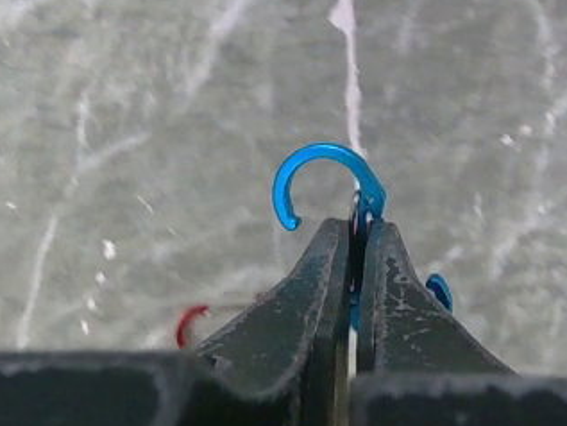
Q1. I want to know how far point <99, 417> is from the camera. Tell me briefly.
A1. Looking through the camera, point <99, 417> is about 40 mm away.

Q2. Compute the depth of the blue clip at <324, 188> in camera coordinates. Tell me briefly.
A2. The blue clip at <324, 188> sits 296 mm from the camera.

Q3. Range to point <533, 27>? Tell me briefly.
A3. The scene depth at point <533, 27> is 303 mm.

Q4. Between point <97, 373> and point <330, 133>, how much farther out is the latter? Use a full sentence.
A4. The additional distance from the camera to point <330, 133>, beyond point <97, 373>, is 254 mm.

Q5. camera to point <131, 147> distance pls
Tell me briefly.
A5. In camera coordinates, point <131, 147> has a depth of 289 mm.

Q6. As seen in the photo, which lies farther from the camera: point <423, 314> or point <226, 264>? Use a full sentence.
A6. Of point <423, 314> and point <226, 264>, the camera is farther from point <226, 264>.

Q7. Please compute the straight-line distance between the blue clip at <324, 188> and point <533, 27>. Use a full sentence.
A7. Taking depth into account, the blue clip at <324, 188> and point <533, 27> are 122 mm apart.

